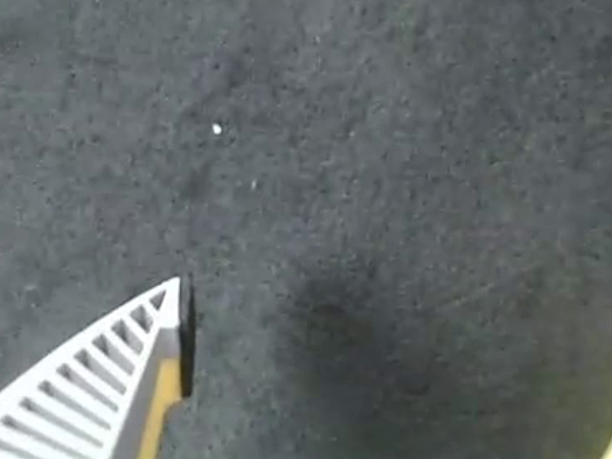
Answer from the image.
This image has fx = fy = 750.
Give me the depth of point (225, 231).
15.4cm, roughly.

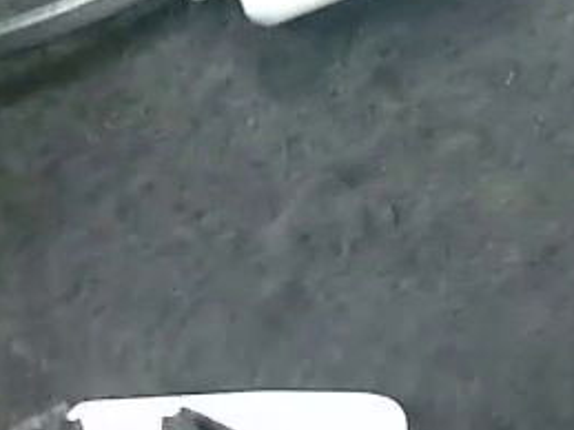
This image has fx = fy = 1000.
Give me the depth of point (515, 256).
16.8cm, roughly.

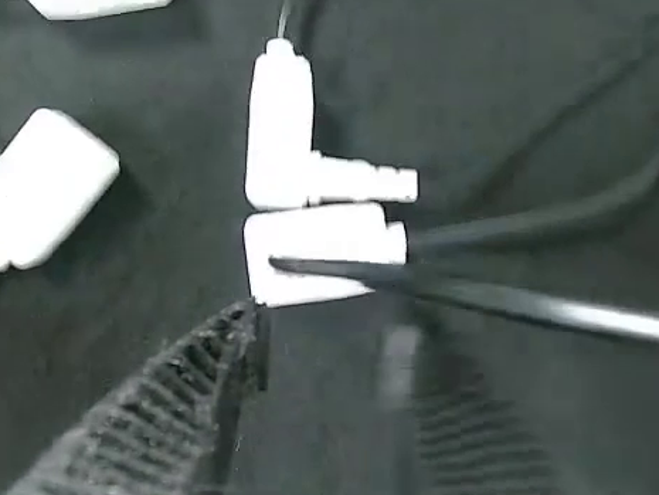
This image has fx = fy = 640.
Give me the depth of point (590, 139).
24.7cm, roughly.

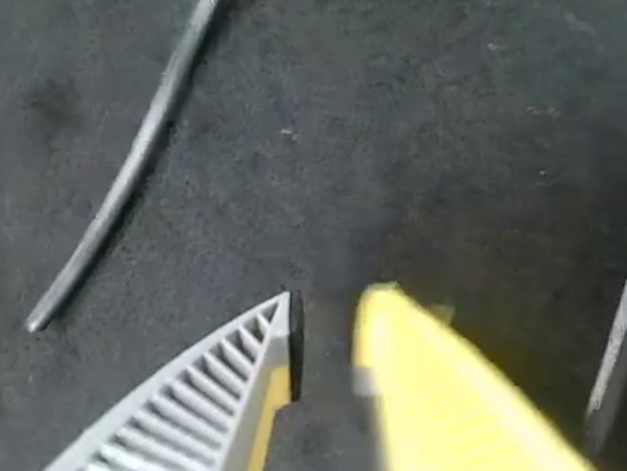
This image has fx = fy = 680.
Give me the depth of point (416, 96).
13.9cm, roughly.

